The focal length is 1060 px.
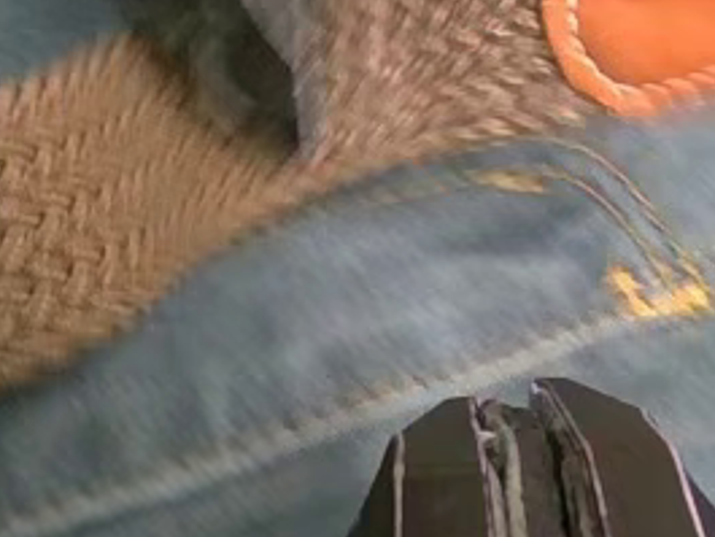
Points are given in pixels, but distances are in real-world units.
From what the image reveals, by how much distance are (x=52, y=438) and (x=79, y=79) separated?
0.161 feet

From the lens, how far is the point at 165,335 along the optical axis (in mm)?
162

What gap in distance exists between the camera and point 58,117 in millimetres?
142

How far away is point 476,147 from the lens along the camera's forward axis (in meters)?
0.18

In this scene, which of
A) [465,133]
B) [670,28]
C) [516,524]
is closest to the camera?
[516,524]

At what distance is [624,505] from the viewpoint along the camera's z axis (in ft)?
0.23

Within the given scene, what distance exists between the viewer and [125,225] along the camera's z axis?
149mm

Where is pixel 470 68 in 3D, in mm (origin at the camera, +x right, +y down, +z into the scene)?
(17, -29, 157)

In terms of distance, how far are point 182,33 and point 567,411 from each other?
83mm

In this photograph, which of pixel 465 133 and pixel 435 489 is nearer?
pixel 435 489

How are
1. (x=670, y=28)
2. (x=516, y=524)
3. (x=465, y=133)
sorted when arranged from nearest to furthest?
(x=516, y=524) < (x=670, y=28) < (x=465, y=133)

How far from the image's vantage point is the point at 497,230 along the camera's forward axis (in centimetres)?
18.0

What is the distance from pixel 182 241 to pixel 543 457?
3.52 inches

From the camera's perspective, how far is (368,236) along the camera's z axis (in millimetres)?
174

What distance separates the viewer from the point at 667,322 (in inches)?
7.11

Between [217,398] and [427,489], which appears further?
[217,398]

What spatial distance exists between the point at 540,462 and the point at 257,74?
0.08 m

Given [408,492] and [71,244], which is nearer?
[408,492]

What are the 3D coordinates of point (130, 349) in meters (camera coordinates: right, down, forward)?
(-0.033, 0.012, 0.160)

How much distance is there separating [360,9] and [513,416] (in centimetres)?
8.4

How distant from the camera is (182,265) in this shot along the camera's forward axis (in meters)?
0.16

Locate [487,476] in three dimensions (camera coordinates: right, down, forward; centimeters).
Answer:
(0.9, 1.5, 7.5)

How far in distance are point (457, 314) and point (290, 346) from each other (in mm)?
28
